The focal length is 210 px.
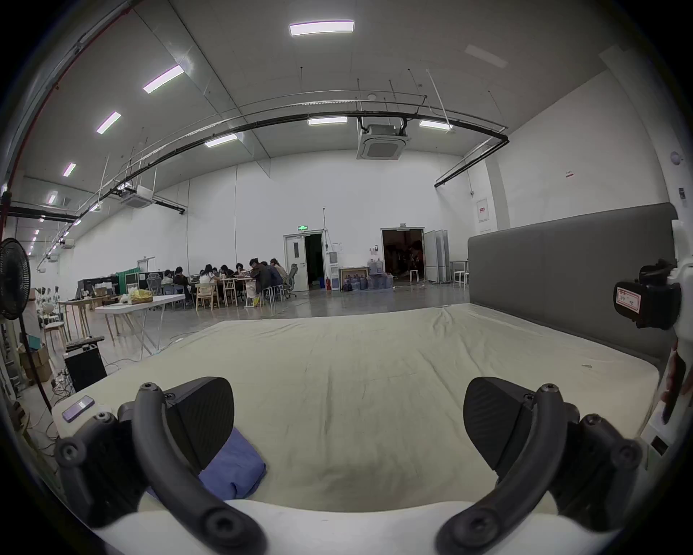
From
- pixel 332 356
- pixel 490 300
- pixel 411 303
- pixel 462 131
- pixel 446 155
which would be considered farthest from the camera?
pixel 446 155

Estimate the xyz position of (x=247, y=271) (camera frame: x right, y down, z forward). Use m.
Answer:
(-2.571, -0.164, 4.915)

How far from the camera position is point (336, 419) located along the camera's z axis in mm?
416

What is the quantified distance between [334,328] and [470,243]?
116.0cm

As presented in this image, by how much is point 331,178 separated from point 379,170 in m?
1.841

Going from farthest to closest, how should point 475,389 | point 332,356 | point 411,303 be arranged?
point 411,303
point 332,356
point 475,389

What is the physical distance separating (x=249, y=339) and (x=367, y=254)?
21.314ft

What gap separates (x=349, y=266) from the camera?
725.4cm

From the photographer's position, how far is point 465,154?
22.737 feet

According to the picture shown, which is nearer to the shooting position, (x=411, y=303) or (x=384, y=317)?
(x=384, y=317)

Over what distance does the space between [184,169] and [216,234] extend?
318.9 centimetres

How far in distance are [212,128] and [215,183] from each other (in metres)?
3.058

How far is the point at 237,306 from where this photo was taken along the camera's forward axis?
4.954 m

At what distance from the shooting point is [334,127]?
216.60 inches

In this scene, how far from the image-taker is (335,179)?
7019 mm

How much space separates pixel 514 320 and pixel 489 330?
0.230 meters

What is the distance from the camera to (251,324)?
1313mm

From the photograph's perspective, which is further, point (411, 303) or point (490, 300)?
point (411, 303)

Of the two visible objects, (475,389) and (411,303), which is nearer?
(475,389)

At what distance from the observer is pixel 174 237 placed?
21.917ft

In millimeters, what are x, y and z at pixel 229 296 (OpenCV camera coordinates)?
(-3344, 510, 5247)

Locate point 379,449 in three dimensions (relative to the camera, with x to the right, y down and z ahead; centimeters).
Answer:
(6.5, 33.7, 30.9)

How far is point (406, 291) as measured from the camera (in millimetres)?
5770
